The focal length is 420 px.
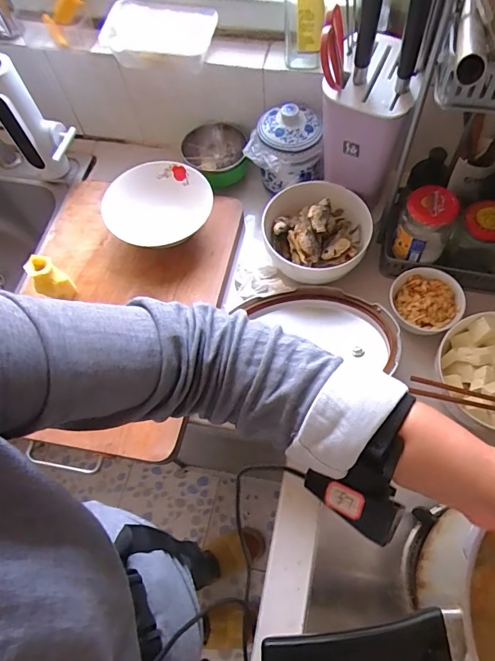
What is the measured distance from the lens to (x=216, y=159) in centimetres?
82.9

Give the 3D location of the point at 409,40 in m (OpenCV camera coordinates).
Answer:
(0.182, -0.316, 0.482)

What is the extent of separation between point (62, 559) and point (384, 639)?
0.782ft

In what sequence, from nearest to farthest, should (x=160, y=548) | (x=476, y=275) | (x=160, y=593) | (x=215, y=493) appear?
1. (x=160, y=593)
2. (x=160, y=548)
3. (x=476, y=275)
4. (x=215, y=493)

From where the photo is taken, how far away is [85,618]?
23.3 cm

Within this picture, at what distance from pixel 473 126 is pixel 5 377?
0.695 m

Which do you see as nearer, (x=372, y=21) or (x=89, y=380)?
(x=89, y=380)

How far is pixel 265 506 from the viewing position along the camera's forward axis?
4.065ft

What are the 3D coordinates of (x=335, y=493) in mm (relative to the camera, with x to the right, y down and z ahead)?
(63, 116, 281)

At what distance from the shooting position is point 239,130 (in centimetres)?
83.1

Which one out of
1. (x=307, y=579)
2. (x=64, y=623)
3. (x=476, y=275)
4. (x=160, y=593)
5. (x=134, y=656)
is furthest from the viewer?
(x=476, y=275)

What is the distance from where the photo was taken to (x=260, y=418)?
0.928ft

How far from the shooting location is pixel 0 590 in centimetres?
19.4

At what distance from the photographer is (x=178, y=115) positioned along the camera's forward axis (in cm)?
81.8

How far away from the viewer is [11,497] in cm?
21.6

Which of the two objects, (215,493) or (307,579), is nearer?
(307,579)

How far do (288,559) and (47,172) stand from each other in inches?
31.92

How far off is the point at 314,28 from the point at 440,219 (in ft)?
1.158

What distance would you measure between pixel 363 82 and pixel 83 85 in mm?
545

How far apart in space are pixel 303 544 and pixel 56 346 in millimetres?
430

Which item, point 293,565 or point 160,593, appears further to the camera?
point 293,565

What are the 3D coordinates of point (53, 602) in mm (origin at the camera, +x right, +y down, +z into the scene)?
(-102, 145, 216)

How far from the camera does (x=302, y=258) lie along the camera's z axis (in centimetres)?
65.9
